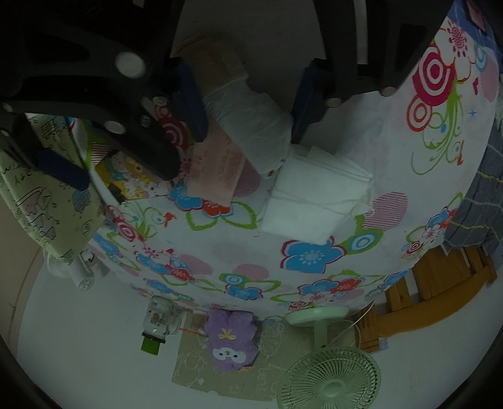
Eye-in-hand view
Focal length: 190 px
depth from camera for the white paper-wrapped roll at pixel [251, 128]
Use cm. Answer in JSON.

{"result_cm": 10.5}

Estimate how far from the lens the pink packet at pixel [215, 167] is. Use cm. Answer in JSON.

{"result_cm": 14.1}

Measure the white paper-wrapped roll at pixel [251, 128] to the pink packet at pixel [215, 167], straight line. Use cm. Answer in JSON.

{"result_cm": 4.8}

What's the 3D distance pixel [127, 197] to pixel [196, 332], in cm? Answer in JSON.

{"result_cm": 47.4}

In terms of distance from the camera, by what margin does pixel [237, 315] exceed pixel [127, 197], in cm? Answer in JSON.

{"result_cm": 25.3}

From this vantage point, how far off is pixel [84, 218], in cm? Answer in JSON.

{"result_cm": 16.5}

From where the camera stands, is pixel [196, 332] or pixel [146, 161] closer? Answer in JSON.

{"result": "pixel [146, 161]"}

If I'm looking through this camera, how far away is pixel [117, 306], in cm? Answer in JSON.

{"result_cm": 52.9}

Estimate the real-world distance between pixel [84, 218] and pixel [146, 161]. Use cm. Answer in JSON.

{"result_cm": 18.3}

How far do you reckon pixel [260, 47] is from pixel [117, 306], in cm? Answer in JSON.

{"result_cm": 88.0}

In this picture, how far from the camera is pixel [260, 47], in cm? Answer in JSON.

{"result_cm": 9.3}

